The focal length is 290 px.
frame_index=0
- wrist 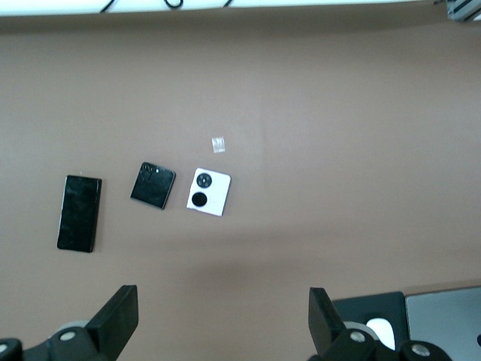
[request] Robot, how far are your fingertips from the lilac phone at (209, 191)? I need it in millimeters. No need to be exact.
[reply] Around 440mm
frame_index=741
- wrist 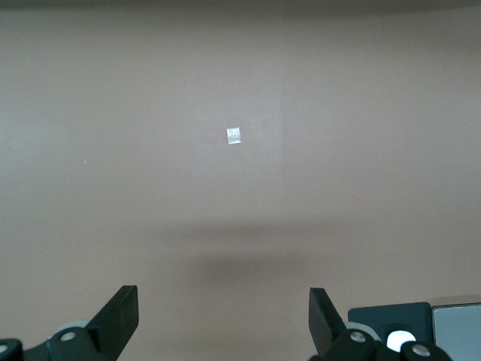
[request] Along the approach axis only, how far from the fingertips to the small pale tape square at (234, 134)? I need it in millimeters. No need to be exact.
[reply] Around 406mm
